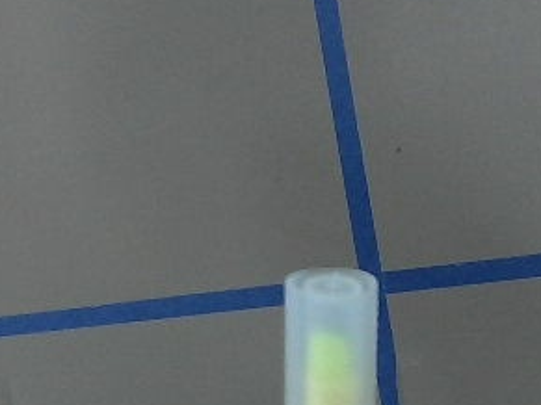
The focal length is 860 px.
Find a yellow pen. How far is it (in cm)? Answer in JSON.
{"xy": [331, 305], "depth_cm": 14.4}
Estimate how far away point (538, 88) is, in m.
0.357
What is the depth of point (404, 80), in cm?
36.8
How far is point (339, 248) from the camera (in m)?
0.379
